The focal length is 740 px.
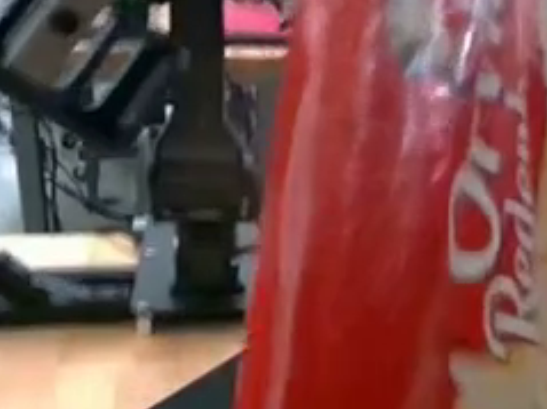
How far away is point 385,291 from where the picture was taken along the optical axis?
0.234ft

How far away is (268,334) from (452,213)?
22 millimetres

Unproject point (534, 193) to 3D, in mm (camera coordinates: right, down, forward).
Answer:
(29, -1, 79)

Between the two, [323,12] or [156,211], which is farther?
[156,211]

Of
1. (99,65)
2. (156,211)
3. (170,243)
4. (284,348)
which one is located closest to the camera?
(284,348)

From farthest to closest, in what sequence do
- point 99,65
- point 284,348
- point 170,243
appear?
point 170,243 → point 99,65 → point 284,348

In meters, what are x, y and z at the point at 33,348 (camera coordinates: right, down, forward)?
(-0.190, 0.117, 0.636)

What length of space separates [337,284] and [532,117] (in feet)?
0.10

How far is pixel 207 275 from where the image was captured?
67.4cm

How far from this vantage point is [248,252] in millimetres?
684

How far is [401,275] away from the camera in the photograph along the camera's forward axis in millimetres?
71

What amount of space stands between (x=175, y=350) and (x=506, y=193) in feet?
1.90

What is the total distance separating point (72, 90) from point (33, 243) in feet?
2.18

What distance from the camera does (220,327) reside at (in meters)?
0.66

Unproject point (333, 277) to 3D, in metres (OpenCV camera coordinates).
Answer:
(0.006, 0.007, 0.072)

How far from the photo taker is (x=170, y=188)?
629 mm

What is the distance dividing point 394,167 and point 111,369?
569mm

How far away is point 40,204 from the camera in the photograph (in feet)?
6.65

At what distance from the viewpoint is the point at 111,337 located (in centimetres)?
65.3

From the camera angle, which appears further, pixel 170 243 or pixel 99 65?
pixel 170 243

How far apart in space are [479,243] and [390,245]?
0.033 ft

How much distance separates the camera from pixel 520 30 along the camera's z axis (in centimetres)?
7.9

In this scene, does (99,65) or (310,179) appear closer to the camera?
(310,179)
